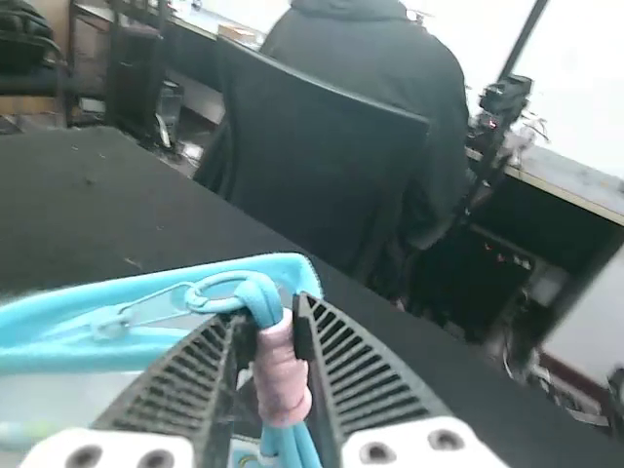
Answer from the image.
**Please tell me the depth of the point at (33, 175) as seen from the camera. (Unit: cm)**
approximately 54.2 centimeters

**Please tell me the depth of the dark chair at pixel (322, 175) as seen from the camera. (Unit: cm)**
approximately 81.9 centimeters

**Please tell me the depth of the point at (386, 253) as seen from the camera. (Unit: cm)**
approximately 98.2 centimeters

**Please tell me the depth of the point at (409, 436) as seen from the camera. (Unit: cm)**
approximately 7.6 centimeters

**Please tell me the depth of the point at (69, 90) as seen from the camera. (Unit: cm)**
approximately 177.5 centimeters

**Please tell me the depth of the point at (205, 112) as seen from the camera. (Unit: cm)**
approximately 257.0 centimeters

